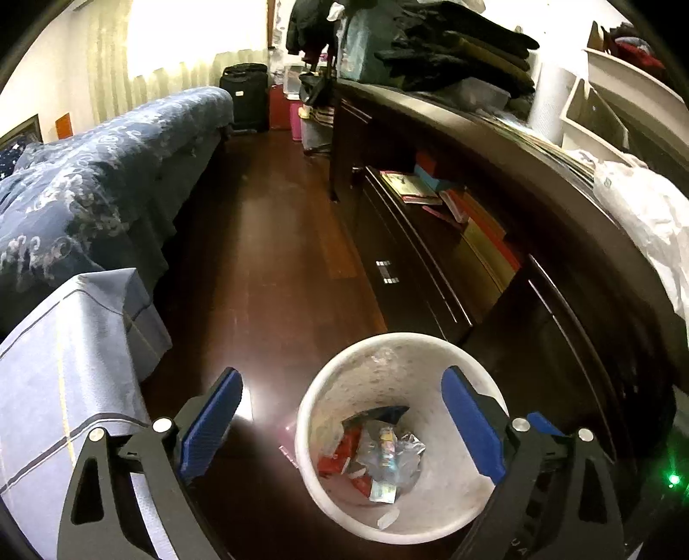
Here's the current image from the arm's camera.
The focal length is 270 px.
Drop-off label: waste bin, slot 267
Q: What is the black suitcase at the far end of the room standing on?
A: The black suitcase is standing on the wooden floor.
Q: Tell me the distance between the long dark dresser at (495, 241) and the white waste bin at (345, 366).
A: 318 millimeters
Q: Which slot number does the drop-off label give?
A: Slot 267
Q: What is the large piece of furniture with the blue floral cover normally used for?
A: Sleeping or resting
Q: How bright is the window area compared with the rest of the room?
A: Much brighter, washed out
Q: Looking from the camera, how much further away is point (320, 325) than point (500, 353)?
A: 477 millimeters
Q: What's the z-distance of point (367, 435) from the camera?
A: 383 millimeters
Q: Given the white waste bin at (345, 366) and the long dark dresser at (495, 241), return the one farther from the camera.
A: the long dark dresser
